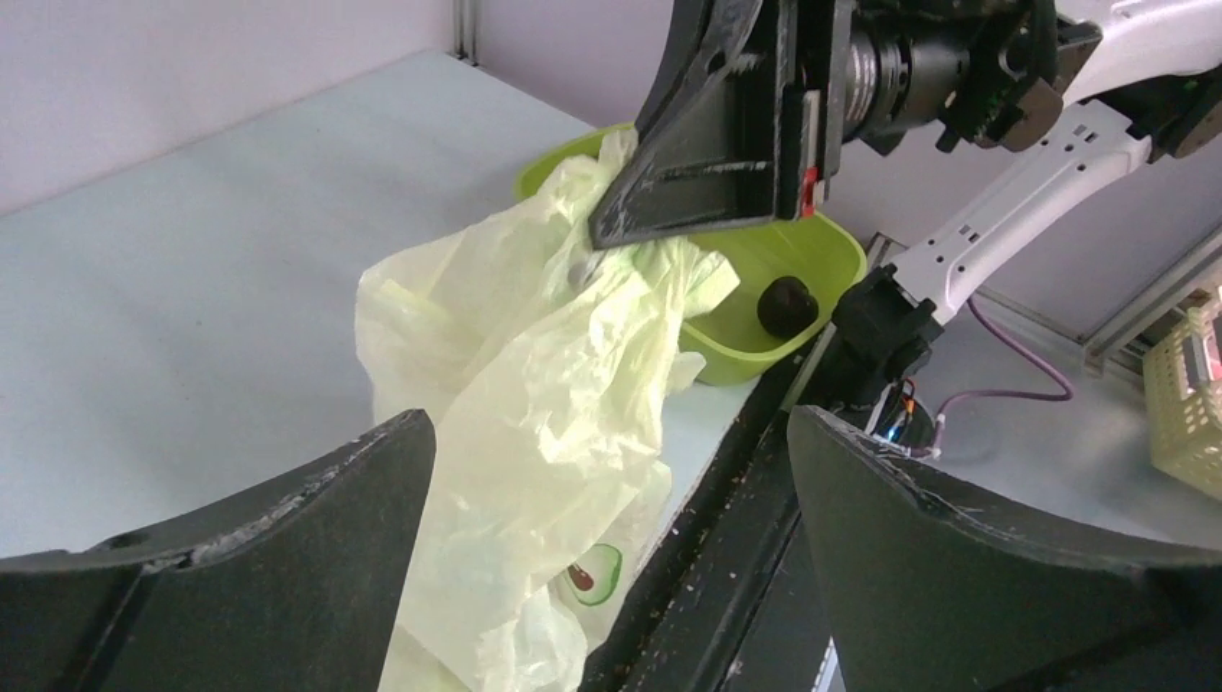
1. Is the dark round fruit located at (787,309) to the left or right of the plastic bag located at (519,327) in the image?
Right.
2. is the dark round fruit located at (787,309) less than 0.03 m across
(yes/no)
No.
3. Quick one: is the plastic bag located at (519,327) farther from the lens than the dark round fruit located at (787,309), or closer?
Closer.
